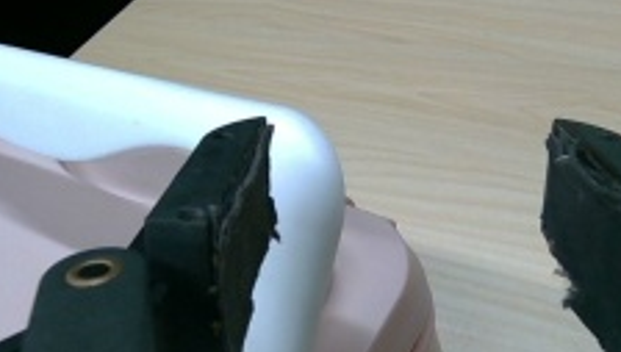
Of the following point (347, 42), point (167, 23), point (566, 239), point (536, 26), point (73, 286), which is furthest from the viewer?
point (167, 23)

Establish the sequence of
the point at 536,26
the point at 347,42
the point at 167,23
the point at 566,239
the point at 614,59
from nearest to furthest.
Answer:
the point at 566,239, the point at 614,59, the point at 536,26, the point at 347,42, the point at 167,23

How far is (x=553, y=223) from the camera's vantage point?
9.5 centimetres

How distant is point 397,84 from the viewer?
44.1 centimetres

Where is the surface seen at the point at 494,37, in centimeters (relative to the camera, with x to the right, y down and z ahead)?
(14.0, -10.5, 44.2)

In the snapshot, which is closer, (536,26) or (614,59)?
(614,59)

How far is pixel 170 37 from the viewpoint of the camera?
1.907ft

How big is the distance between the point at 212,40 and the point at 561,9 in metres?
0.306

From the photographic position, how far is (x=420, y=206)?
36.3cm

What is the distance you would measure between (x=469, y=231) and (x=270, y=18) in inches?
12.04

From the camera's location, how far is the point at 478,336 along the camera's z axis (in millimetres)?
301

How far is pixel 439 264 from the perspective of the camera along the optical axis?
334 mm

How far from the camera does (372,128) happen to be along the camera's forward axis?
418mm

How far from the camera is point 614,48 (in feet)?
1.302

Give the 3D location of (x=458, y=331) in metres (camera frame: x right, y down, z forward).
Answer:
(0.075, 0.078, 0.306)

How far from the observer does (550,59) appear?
410 mm

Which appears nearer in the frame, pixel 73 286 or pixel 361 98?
pixel 73 286

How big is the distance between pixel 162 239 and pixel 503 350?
0.850ft

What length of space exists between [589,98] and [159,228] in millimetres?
368

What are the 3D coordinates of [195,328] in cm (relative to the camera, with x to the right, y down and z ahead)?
(-1.4, 1.8, 7.6)

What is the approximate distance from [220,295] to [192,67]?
19.03 inches

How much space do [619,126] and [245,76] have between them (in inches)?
11.43

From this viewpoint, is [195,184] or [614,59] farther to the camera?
[614,59]
